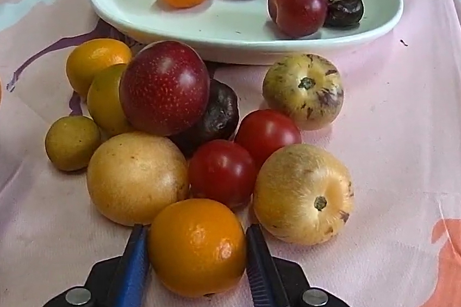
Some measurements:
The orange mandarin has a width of 3.3 cm.
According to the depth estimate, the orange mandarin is 10.5 cm from the camera.
